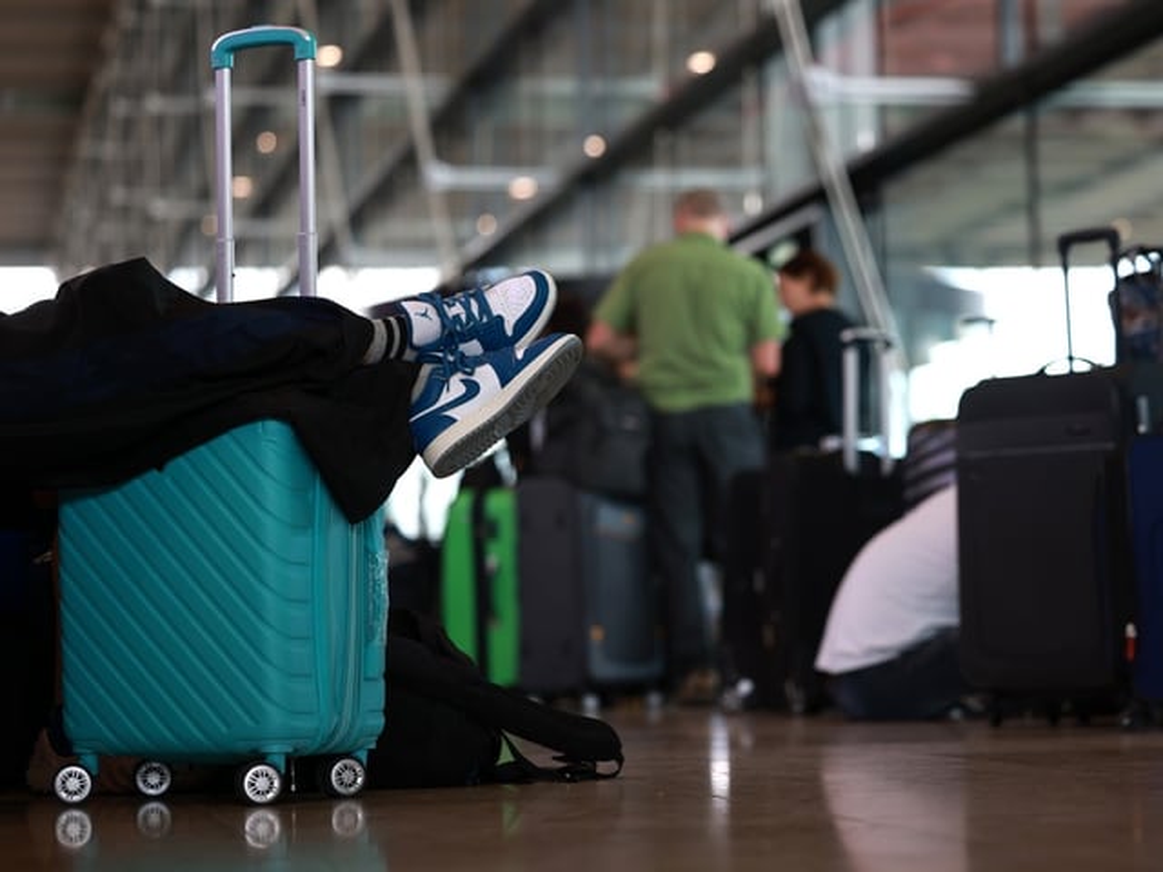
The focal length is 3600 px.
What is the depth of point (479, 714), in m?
5.521
